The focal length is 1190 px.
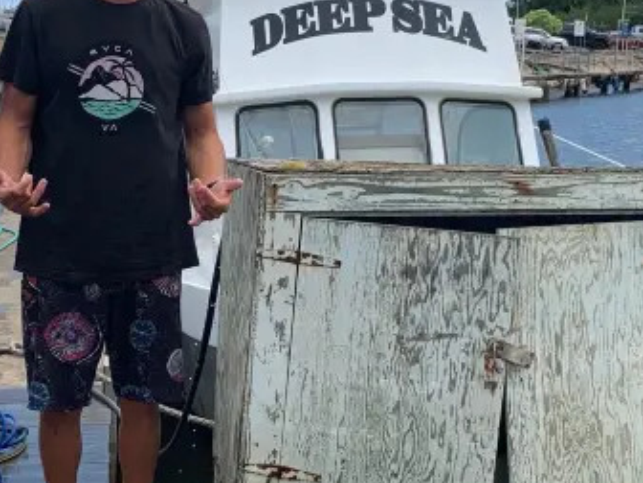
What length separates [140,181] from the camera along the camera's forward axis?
3711mm

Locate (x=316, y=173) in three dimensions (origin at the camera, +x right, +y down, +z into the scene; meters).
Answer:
(-0.02, -0.21, 3.71)

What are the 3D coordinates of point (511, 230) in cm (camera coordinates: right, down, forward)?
(58, -3, 371)

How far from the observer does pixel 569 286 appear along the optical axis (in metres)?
3.81

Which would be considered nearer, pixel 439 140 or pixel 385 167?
pixel 385 167

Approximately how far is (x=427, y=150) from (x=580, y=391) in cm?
432

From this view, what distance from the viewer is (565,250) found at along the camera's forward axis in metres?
3.79

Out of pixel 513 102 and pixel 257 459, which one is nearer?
pixel 257 459

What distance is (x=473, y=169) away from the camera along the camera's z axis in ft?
12.3

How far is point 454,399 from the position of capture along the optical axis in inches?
149

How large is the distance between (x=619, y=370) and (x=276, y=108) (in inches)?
176

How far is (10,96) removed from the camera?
3.67m

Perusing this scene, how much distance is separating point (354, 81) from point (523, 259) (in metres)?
4.37

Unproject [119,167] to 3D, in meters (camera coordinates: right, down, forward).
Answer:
(-0.63, -0.23, 3.69)

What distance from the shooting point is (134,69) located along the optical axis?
12.1 feet

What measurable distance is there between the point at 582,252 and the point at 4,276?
10.3m

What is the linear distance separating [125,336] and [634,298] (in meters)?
1.64

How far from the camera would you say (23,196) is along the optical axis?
3475 millimetres

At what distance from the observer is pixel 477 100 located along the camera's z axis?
26.8 ft

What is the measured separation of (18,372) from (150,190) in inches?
232
